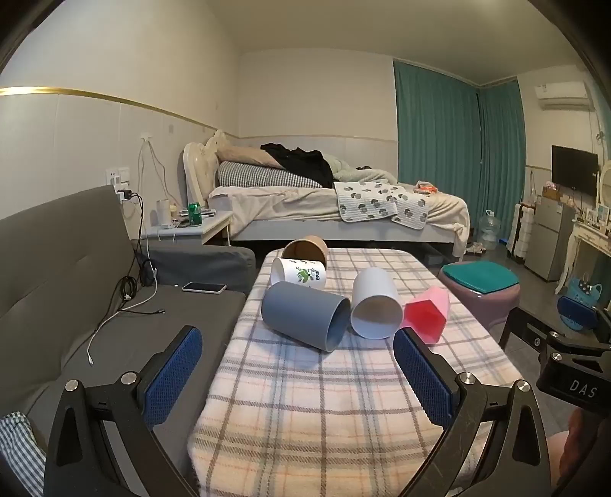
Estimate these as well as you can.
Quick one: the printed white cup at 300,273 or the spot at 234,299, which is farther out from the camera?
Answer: The spot at 234,299.
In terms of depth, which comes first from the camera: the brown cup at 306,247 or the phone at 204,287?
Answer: The brown cup.
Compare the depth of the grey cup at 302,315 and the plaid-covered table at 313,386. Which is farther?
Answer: The grey cup.
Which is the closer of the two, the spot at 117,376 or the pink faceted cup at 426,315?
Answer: The pink faceted cup at 426,315.
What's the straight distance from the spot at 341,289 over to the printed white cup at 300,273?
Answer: 3.8 in.
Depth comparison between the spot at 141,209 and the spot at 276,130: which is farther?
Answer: The spot at 276,130.
